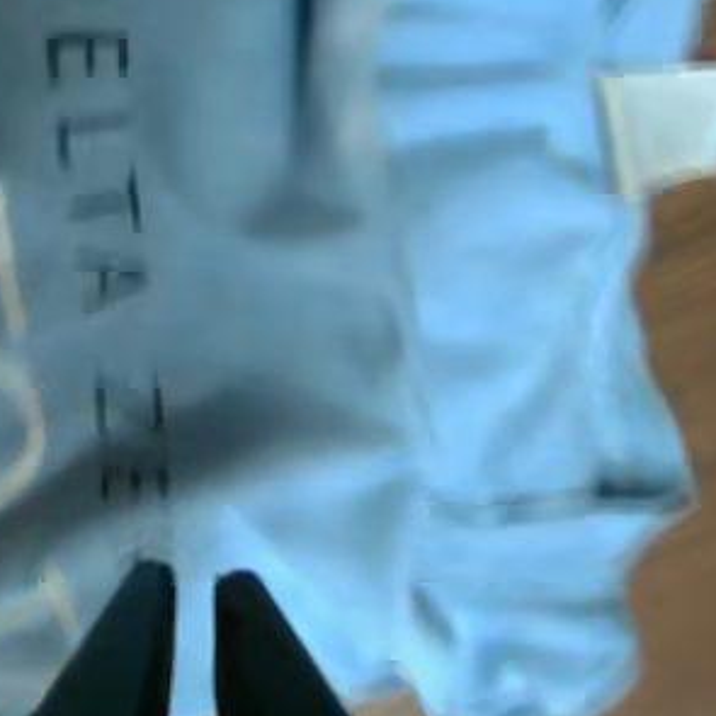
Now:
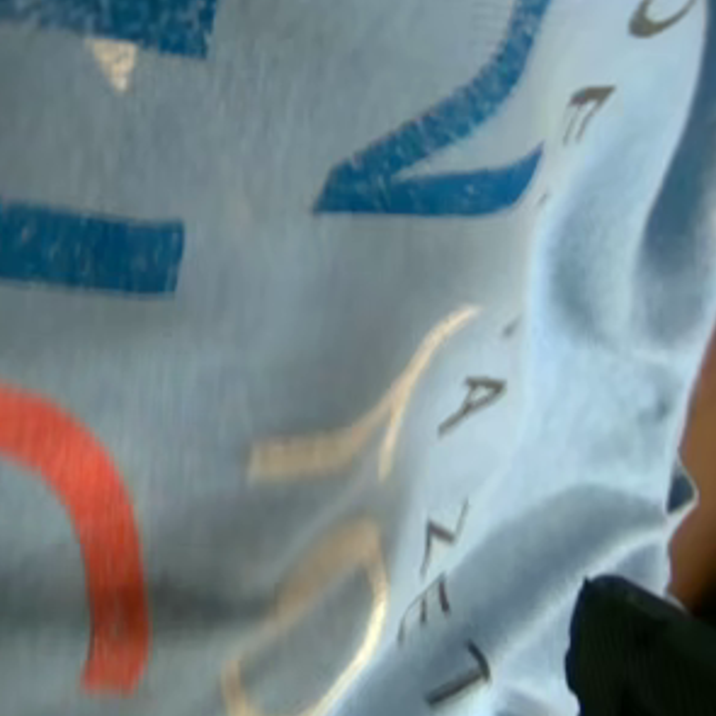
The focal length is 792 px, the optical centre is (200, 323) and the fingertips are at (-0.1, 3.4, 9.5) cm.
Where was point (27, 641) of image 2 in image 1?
out of view
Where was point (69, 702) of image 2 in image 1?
out of view
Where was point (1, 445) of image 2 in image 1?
out of view
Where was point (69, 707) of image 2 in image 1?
out of view
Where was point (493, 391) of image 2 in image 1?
[133, 280]
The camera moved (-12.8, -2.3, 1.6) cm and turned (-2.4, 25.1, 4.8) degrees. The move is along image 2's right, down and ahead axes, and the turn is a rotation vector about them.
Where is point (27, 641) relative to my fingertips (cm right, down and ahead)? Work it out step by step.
In image 1: out of view, so can't triangulate
Depth ≈ 9.6 cm
Right of the camera = (x - centre x) · depth / focal length = (27 - 200) · 9.6 / 792 = -2.1 cm
Down from the camera = (y - centre y) · depth / focal length = (641 - 323) · 9.6 / 792 = 3.9 cm
From the fingertips = (right, down, depth) - fingertips = (-2.1, 3.9, 9.6) - (-0.1, 3.4, 9.5) = (-2.0, 0.5, 0.1) cm
Between the fingers? maybe
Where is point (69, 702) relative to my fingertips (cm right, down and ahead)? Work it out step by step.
In image 1: out of view, so can't triangulate
Depth ≈ 10.1 cm
Right of the camera = (x - centre x) · depth / focal length = (69 - 200) · 10.1 / 792 = -1.7 cm
Down from the camera = (y - centre y) · depth / focal length = (702 - 323) · 10.1 / 792 = 4.8 cm
From the fingertips = (right, down, depth) - fingertips = (-1.7, 4.8, 10.1) - (-0.1, 3.4, 9.5) = (-1.6, 1.4, 0.6) cm
Between the fingers? maybe
